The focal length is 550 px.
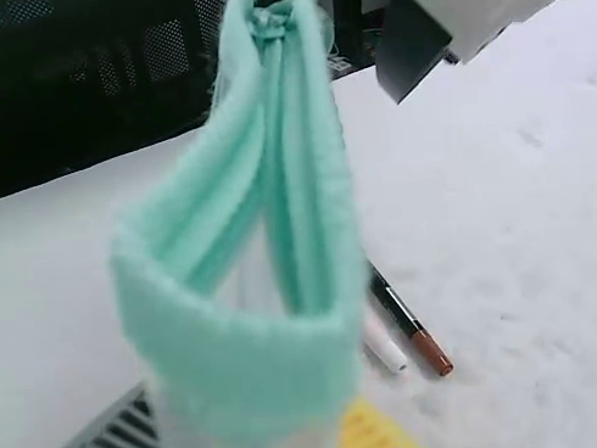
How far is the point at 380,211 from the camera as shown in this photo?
395 mm

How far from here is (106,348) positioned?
320mm

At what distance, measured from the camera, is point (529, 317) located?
31.8cm

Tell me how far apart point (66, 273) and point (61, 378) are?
8.9 centimetres

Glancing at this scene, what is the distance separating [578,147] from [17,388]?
42.9 cm

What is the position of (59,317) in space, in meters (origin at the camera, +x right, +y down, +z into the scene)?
(-0.153, 0.059, 0.343)

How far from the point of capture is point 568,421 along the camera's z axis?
26.9 centimetres

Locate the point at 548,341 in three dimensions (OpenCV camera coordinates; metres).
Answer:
(0.135, 0.064, 0.304)

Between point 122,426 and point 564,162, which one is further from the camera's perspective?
point 564,162

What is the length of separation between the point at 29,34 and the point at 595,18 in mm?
596

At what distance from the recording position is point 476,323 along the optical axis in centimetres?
31.6

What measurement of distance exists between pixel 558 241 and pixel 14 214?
1.312 ft

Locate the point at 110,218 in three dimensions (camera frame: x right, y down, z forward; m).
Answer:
(-0.144, -0.004, 0.415)

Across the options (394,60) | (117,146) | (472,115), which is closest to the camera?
(394,60)

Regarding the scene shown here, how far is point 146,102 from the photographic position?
2.129 feet

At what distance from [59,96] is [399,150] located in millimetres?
371

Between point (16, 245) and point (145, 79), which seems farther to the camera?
point (145, 79)

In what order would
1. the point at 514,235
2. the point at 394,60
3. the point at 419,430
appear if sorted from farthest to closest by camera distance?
the point at 514,235 → the point at 419,430 → the point at 394,60

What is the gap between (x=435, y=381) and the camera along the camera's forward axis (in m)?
0.29

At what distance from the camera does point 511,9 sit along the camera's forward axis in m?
0.16

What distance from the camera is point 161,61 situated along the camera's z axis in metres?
0.63

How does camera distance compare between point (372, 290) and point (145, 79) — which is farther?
point (145, 79)
